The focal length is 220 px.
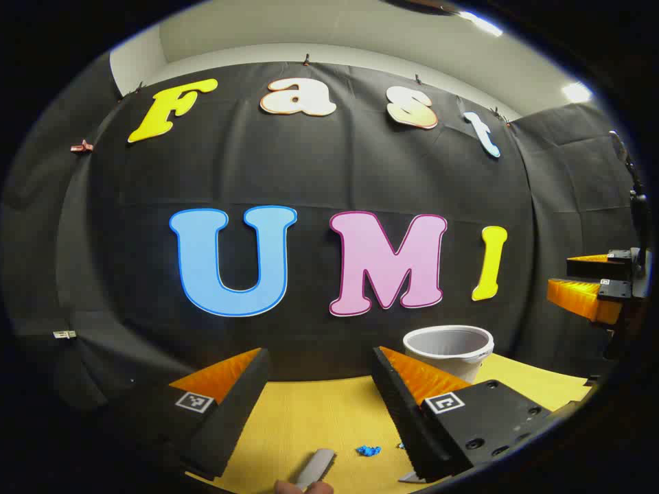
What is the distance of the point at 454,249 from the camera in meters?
0.574

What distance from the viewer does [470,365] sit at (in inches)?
12.14

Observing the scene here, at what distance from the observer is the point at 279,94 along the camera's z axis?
0.493m

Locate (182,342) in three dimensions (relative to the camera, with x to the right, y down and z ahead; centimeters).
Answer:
(-38.5, 28.7, 43.3)

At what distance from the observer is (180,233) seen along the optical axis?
0.428 metres

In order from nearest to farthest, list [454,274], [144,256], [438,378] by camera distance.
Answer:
[438,378]
[144,256]
[454,274]

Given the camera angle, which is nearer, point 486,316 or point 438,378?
point 438,378

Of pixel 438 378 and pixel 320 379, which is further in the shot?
pixel 320 379

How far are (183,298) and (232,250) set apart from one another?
189 millimetres

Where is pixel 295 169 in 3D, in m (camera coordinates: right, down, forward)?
(-0.080, -0.213, 0.493)

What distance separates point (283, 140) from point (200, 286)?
0.455 metres

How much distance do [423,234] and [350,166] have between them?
0.910ft

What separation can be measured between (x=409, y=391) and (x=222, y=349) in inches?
21.17

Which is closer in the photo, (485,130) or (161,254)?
(161,254)

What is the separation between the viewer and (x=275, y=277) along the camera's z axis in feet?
1.563

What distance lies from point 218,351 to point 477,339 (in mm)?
649

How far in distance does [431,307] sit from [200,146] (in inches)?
31.77

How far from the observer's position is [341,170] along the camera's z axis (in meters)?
0.510

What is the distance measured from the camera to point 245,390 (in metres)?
0.082

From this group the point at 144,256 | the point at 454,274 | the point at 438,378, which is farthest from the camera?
the point at 454,274

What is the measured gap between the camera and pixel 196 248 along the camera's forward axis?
438 mm

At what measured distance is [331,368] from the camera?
52.9cm

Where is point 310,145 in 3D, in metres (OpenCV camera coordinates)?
(-0.046, -0.293, 0.503)
